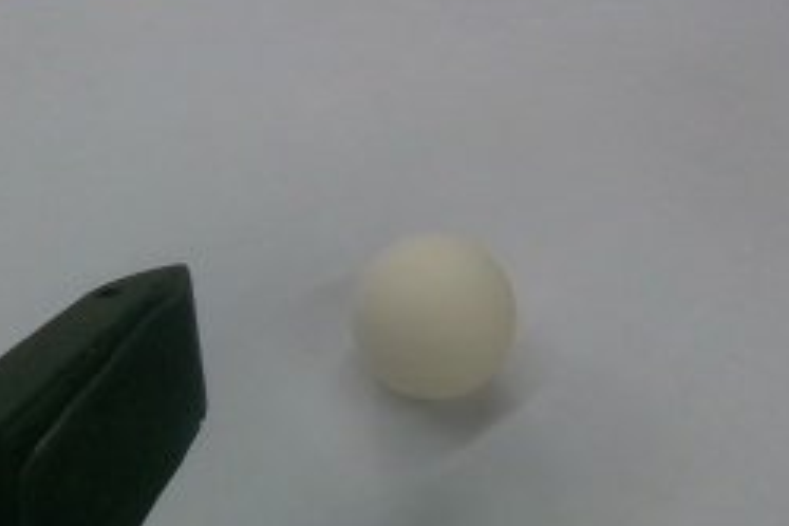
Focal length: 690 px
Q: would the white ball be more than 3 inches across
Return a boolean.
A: false
